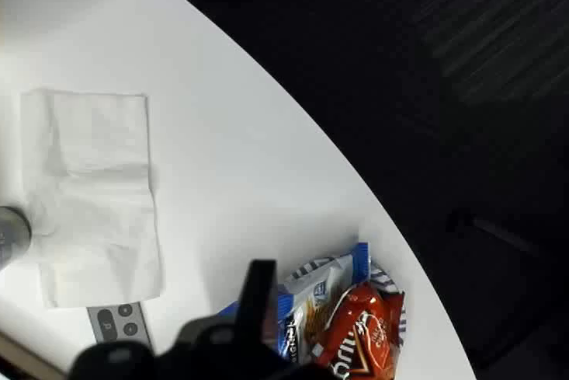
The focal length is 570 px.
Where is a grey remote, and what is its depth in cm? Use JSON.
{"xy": [116, 321], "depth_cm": 54.9}
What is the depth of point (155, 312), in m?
0.562
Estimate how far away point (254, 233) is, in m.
0.574
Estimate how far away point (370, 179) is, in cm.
146.0
